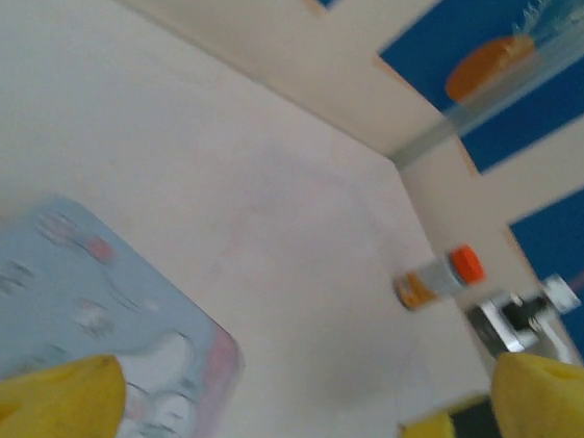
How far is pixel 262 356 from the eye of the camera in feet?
1.101

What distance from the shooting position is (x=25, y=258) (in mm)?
170

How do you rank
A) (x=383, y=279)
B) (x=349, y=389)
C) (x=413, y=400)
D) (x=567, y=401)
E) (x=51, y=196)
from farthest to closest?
(x=383, y=279), (x=413, y=400), (x=349, y=389), (x=51, y=196), (x=567, y=401)

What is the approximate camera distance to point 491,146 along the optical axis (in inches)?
30.68

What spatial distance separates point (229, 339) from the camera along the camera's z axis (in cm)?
22.5

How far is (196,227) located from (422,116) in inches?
23.66

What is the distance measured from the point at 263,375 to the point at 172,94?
29.1cm

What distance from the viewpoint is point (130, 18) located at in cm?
44.0

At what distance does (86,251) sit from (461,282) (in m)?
0.451

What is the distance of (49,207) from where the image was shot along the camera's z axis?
18.9cm

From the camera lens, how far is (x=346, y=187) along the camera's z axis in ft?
2.028

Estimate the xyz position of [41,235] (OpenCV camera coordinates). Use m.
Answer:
(-0.109, 0.007, 0.179)

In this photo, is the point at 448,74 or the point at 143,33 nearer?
the point at 143,33

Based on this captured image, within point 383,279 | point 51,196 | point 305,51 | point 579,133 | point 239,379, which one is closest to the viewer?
point 51,196

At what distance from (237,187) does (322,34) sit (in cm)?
29.7

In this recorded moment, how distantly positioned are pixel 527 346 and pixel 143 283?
241mm

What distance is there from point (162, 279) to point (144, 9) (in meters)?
0.406

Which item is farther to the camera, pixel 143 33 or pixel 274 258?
pixel 143 33

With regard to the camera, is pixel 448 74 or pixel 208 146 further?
pixel 448 74

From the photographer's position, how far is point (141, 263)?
0.209m

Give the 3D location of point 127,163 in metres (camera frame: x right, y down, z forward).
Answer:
(-0.134, -0.045, 0.336)

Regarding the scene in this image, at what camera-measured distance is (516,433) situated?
83 mm

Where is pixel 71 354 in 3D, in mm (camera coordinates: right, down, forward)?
(-88, 54, 164)
